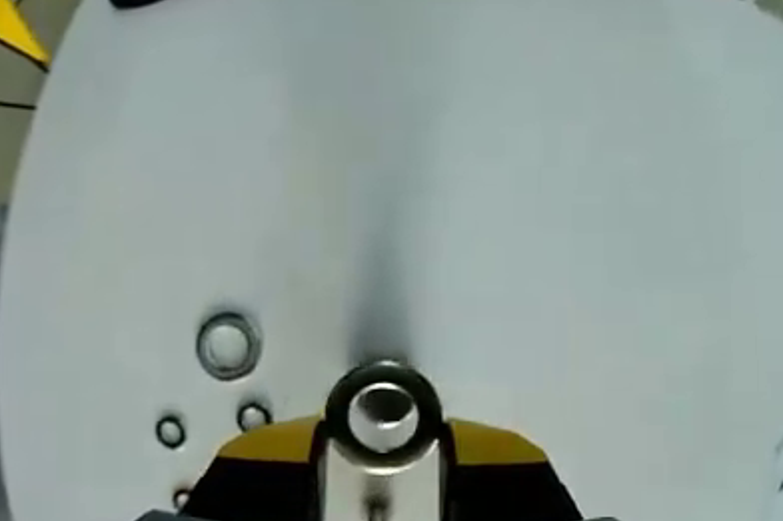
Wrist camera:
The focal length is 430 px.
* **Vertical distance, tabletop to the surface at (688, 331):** 0.0 cm.
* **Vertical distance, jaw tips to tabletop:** 7.2 cm.
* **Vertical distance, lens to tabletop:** 20.8 cm.
